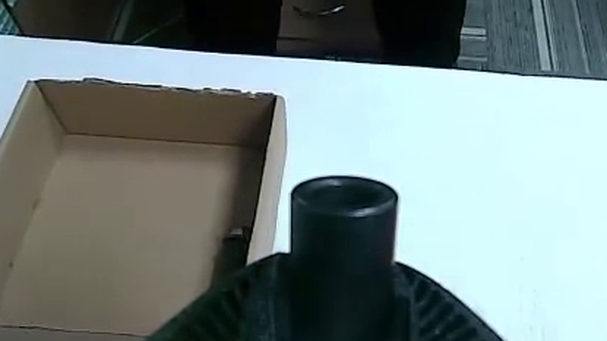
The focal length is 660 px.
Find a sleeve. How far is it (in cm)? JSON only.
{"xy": [345, 227], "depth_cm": 12.9}
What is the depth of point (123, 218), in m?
0.389
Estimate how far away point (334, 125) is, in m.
0.434
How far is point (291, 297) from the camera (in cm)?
14.1
